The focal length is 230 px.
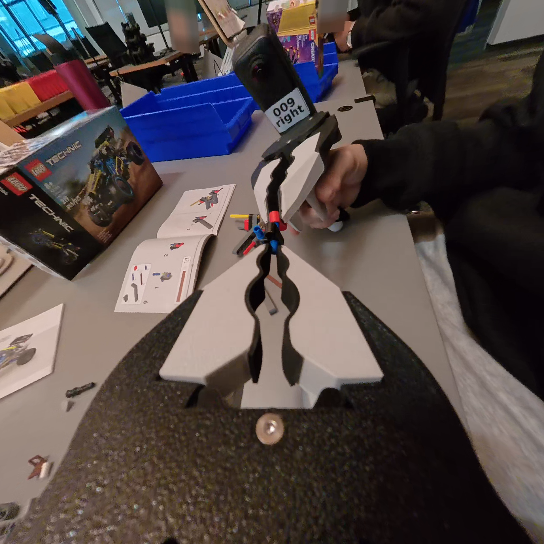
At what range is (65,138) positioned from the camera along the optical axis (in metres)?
0.31

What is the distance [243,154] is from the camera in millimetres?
502

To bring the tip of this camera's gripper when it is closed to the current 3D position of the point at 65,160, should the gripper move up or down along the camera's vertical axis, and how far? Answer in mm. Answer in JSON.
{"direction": "up", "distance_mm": 139}

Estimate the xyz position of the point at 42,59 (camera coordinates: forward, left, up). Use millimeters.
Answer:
(3732, 3755, 3468)

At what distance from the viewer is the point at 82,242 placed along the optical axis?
342 millimetres

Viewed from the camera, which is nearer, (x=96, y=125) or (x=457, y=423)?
(x=457, y=423)

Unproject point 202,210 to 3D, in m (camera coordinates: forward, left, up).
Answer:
(0.390, 0.119, 0.105)

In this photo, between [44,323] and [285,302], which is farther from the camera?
[44,323]

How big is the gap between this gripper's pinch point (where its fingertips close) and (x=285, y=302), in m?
0.05

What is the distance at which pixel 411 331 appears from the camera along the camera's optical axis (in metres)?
0.20

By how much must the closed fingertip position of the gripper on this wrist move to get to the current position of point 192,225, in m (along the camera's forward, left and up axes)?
(0.209, 0.125, 0.059)

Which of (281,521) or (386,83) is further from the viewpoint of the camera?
(386,83)

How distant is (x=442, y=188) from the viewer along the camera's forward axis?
26.4 cm

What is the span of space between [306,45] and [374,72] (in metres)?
0.54

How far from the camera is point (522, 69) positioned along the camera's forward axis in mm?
2219

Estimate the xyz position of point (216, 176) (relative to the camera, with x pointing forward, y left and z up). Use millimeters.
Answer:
(461, 113, 193)

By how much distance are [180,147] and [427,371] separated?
24.01 inches

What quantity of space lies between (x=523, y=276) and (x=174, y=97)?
31.66 inches

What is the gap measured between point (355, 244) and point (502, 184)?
0.17 metres

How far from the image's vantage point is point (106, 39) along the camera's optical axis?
2707 mm

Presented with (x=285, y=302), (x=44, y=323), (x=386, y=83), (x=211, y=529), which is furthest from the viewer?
(x=386, y=83)

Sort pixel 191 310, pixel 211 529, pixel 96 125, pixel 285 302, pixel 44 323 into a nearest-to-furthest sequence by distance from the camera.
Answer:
pixel 211 529 < pixel 191 310 < pixel 285 302 < pixel 44 323 < pixel 96 125

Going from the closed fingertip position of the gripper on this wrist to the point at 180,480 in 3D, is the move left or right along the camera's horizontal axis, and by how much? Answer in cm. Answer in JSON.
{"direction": "left", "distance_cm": 1.7}

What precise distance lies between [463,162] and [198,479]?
346 mm

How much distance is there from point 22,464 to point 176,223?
1.017 feet

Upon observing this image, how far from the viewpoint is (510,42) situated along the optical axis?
2.75 meters

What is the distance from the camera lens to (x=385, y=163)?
259 millimetres
